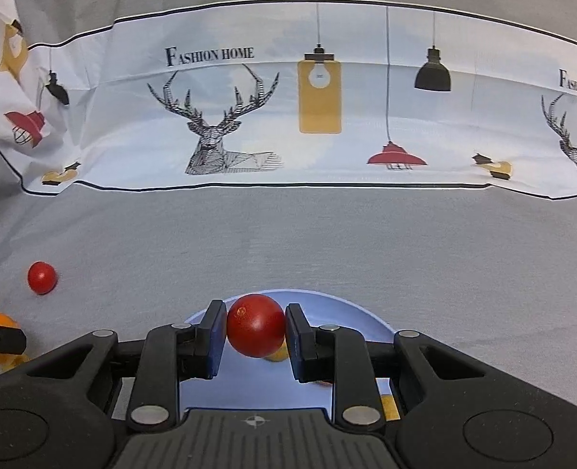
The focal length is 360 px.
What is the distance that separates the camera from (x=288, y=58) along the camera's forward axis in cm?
46.4

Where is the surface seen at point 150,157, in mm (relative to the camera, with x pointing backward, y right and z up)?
(-473, -195, 108)

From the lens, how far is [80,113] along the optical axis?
48.4 cm

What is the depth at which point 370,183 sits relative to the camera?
0.42m

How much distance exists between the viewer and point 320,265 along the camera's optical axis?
0.33m

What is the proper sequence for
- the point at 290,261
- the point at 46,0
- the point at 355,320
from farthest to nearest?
the point at 46,0 > the point at 290,261 > the point at 355,320

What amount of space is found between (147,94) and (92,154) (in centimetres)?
12.7

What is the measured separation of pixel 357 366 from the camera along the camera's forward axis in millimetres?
79

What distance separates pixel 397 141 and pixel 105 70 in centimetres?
44.9

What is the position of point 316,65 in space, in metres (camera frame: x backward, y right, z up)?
(-0.467, 0.043, 0.237)

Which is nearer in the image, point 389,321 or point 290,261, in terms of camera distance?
point 389,321

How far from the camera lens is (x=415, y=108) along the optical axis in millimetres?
485

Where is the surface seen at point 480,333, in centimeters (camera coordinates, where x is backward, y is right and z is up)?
(-27.2, 16.8, -8.6)

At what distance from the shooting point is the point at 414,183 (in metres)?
0.42

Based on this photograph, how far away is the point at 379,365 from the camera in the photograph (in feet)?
0.30

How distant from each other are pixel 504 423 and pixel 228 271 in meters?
0.29

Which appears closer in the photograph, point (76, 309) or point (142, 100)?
point (76, 309)

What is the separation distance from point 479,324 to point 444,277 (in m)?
0.06

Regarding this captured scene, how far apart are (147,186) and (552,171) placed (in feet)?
1.96

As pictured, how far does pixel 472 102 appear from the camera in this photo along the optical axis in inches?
18.43

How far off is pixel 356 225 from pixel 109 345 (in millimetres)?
315

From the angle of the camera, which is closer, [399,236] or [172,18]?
[399,236]

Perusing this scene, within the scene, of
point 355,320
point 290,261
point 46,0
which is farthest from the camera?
point 46,0
